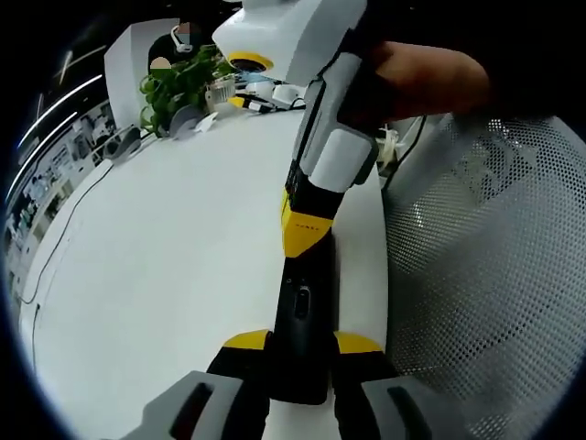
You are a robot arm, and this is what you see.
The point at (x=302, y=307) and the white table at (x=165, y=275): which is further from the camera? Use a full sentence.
Between the white table at (x=165, y=275) and the point at (x=302, y=307), the one that lies farther from the camera is the white table.
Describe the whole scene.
A wide-angle view looks across a white table in an indoor room, with gripper jaws in black, grey and yellow at the bottom. A hand is near a white, grey and black device with yellow parts that reaches down over the table. A grey mesh surface is on the right, and a green leafy plant stands toward the far end of the table.
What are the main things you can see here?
White table, grippers, mesh chair back, green plant, cables
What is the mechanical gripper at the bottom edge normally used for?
Grasping and holding objects
